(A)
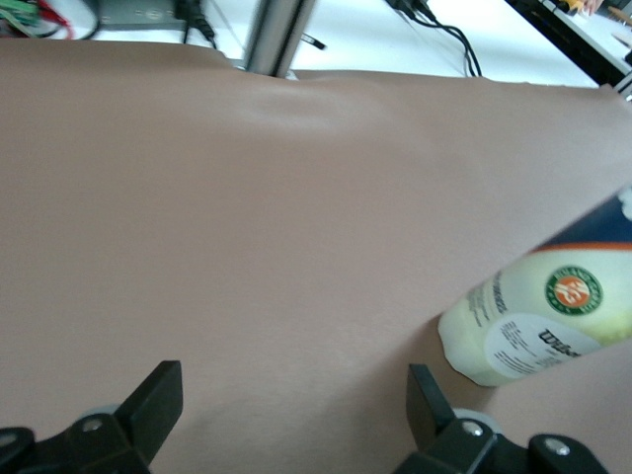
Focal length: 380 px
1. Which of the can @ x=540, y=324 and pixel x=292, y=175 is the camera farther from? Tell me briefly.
Pixel x=292, y=175 lies farther out.
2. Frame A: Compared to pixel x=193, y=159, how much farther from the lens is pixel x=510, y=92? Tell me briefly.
42.8 centimetres more distance.
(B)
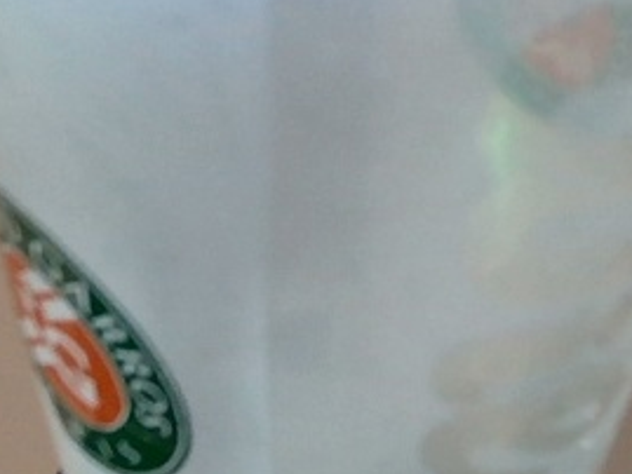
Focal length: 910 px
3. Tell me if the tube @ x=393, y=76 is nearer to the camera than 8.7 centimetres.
yes
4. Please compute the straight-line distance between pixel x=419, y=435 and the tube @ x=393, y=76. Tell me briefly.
~3.7 centimetres
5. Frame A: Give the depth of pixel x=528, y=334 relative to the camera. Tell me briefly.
About 24.2 centimetres.
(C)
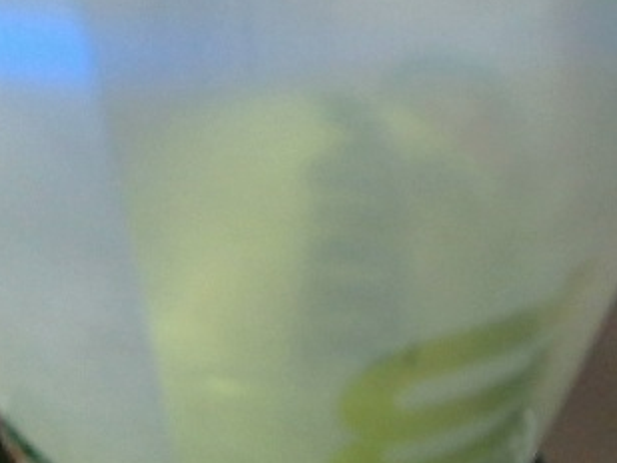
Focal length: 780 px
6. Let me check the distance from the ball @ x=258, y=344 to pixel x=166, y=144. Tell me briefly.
Just about 3.2 centimetres.
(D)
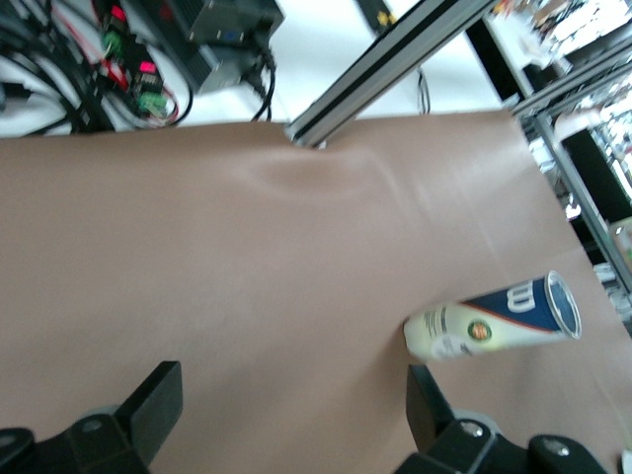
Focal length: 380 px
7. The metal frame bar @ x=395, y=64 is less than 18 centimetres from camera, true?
no
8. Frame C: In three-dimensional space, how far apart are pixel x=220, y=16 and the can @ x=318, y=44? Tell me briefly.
They're about 1.5 centimetres apart.
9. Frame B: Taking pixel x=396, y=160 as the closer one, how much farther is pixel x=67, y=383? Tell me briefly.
2.5 centimetres, approximately.
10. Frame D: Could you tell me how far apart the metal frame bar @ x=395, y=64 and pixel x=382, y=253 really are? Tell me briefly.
Best guess: 27.9 centimetres.
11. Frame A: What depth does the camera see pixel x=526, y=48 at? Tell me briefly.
Estimated at 100.6 centimetres.
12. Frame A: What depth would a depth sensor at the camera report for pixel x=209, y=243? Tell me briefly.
27.7 centimetres from the camera.
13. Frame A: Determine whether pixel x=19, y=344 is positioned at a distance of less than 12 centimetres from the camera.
no
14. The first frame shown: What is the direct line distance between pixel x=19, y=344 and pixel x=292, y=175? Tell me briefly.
It comes to 23.4 centimetres.
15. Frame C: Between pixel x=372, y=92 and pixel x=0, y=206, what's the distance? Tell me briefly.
About 5.8 centimetres, straight-line.
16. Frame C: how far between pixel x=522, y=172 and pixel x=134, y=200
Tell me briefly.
Approximately 7.9 centimetres.
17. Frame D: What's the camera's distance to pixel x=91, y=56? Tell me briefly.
Roughly 40.3 centimetres from the viewpoint.
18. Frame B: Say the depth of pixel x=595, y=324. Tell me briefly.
About 7.9 centimetres from the camera.
